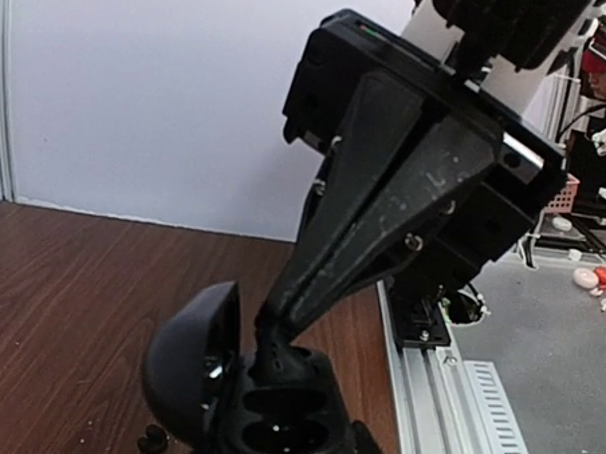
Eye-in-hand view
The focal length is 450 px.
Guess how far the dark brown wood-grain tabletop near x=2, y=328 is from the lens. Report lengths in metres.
Roughly 0.432m.
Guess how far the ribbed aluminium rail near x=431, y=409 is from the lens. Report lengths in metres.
Roughly 0.421m.
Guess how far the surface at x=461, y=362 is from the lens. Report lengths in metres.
Roughly 0.491m.
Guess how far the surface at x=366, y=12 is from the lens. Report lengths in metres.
Roughly 0.642m.
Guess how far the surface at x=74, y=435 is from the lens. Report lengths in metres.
Roughly 0.331m.
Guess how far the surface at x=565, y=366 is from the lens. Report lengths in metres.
Roughly 0.484m.
